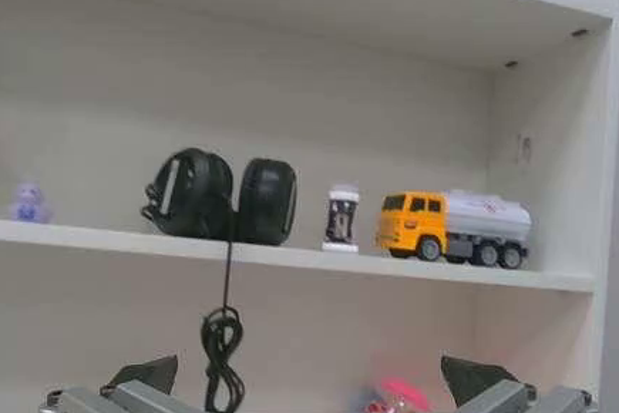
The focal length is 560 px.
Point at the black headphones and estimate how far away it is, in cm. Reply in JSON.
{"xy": [191, 192], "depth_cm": 56.9}
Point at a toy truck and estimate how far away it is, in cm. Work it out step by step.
Location: (458, 227)
Edge pixels: (381, 219), (528, 234)
Span in pixels = √((528 − 381)² + (234 − 219)²) = 148 px
Physical span ≈ 19.9 cm
Distance = focal length × physical span ÷ span in pixels = 560 × 19.9 ÷ 148 = 75.3 cm
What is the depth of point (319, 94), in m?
0.84
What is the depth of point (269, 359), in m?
0.81
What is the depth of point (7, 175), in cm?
72.2
